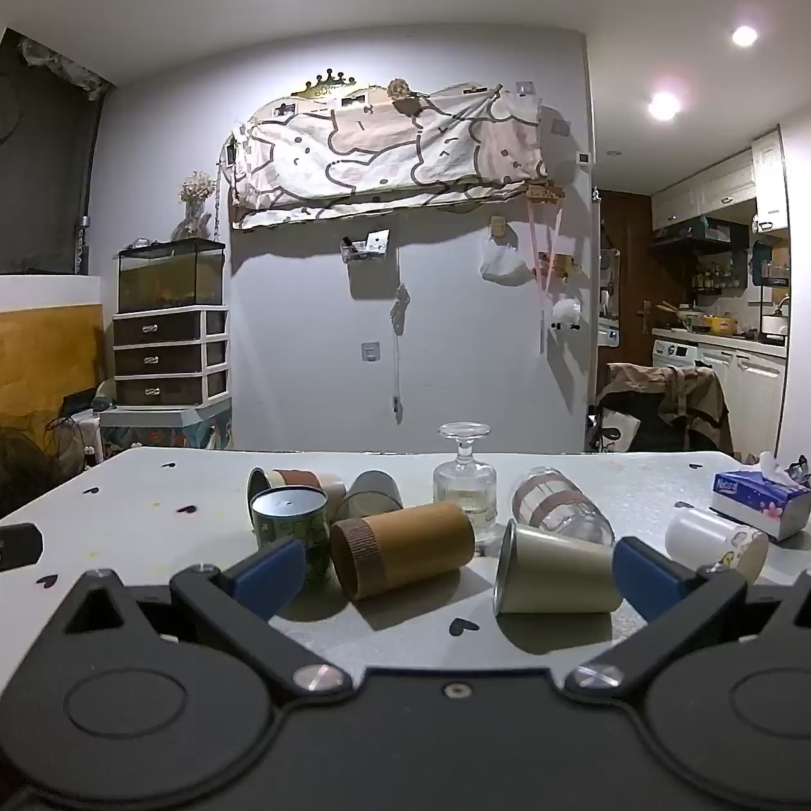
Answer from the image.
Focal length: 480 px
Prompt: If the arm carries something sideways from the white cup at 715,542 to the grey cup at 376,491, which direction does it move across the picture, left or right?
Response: left

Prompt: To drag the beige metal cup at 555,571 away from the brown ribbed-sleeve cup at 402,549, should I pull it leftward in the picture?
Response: no

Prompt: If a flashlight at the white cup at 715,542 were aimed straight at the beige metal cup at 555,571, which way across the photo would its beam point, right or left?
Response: left

